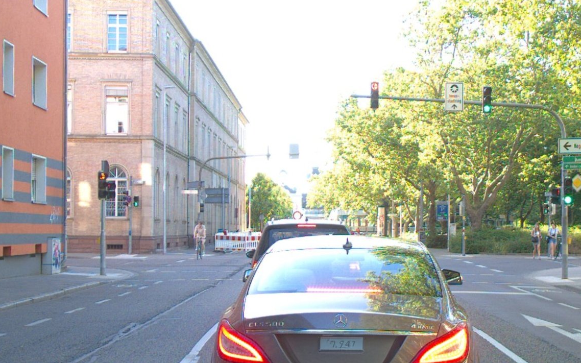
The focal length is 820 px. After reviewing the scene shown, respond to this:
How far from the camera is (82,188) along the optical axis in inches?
1763

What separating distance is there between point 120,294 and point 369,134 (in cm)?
5533

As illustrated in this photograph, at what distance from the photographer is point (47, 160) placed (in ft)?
85.1

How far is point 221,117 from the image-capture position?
7324cm

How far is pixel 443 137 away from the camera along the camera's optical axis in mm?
50926

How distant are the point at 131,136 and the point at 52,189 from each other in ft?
60.8

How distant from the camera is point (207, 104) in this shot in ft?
212

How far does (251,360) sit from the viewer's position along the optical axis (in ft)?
16.4

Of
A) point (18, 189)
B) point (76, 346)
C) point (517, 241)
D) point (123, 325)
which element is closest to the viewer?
point (76, 346)

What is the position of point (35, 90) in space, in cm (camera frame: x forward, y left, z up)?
(2605, 785, 265)

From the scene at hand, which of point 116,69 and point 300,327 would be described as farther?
point 116,69

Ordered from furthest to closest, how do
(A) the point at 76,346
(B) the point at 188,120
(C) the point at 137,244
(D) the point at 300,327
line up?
(B) the point at 188,120 > (C) the point at 137,244 > (A) the point at 76,346 > (D) the point at 300,327

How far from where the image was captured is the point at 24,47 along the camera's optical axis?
2407 cm

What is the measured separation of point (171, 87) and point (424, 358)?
4716 centimetres

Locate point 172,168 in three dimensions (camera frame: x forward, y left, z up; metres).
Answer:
(50.55, 7.16, 0.73)

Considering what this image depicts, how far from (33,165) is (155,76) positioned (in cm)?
2117

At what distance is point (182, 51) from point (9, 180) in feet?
106

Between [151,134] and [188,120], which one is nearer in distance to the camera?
[151,134]

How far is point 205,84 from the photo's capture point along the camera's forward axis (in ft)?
209

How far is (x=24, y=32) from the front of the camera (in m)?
24.1

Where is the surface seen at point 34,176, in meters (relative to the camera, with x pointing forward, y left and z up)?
(25.29, 7.68, 0.12)

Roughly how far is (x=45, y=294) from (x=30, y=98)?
7629mm

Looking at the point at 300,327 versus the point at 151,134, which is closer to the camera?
the point at 300,327
